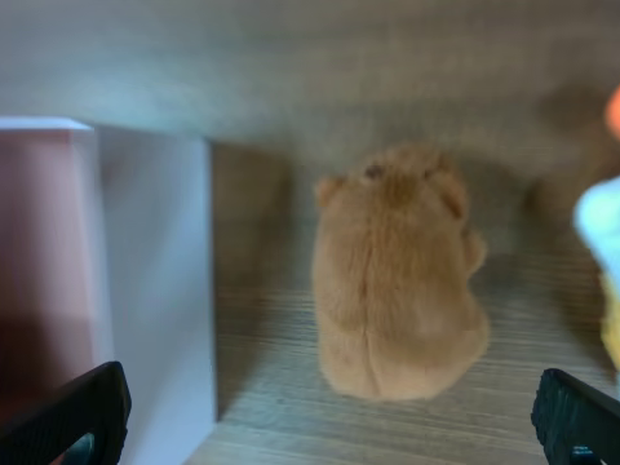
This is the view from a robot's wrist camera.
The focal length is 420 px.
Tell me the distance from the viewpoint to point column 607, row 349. 8.2 in.
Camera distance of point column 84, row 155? 7.0 in.
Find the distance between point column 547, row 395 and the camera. 3.4 in.
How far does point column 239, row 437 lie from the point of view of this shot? 11.2 in.
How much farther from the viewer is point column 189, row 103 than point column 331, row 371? 3.1 in.
